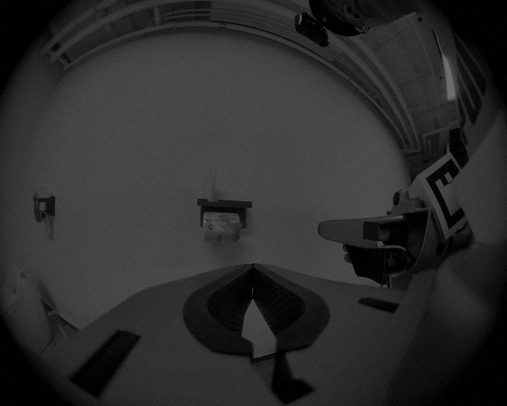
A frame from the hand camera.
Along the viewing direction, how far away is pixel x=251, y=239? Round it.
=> 46 cm.
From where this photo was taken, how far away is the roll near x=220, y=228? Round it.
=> 31 cm.
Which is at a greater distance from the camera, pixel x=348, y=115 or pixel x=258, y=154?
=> Pixel x=348, y=115.
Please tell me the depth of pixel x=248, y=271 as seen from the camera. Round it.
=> 9 cm.
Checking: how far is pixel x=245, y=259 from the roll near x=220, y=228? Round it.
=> 22 cm.
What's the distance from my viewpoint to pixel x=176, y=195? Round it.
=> 38 cm.
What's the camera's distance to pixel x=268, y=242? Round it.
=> 48 cm.
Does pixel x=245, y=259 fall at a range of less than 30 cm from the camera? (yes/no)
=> No.
